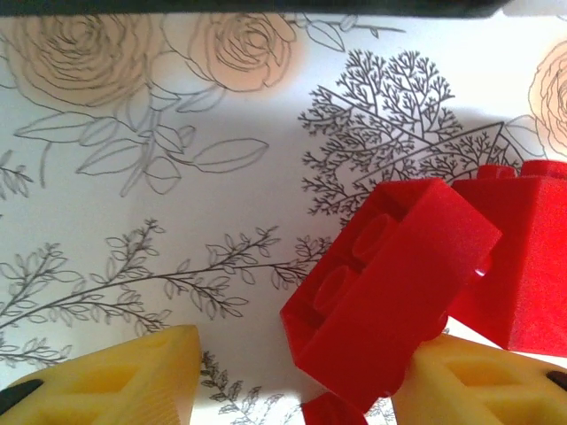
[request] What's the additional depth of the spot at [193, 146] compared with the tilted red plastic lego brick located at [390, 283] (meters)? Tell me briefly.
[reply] 0.026 meters farther.
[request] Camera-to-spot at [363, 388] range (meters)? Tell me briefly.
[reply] 0.069 meters from the camera.
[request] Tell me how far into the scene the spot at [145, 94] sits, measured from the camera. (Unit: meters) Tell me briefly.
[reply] It's 0.091 meters away.
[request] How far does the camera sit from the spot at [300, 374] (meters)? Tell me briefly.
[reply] Approximately 0.101 meters.
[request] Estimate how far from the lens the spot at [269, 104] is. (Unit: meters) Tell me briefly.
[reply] I'd estimate 0.095 meters.
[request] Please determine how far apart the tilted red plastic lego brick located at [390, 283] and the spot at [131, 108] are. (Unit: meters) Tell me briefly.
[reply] Around 0.078 meters.
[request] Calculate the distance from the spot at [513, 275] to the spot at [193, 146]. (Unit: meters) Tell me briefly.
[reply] approx 0.083 meters
